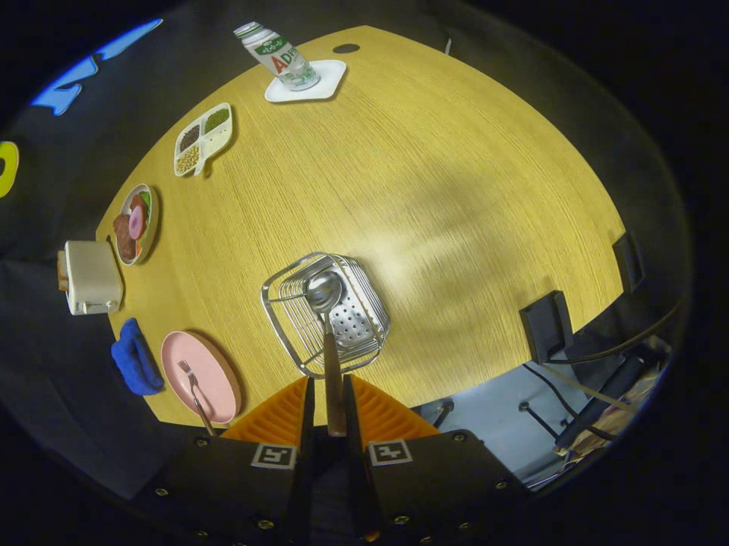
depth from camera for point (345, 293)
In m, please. 0.272 m
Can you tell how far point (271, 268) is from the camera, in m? 0.312 m
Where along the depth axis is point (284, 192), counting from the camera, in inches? 12.3 in
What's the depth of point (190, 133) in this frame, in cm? 35.8 cm
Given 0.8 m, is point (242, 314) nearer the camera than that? Yes
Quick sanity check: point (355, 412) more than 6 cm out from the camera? Yes
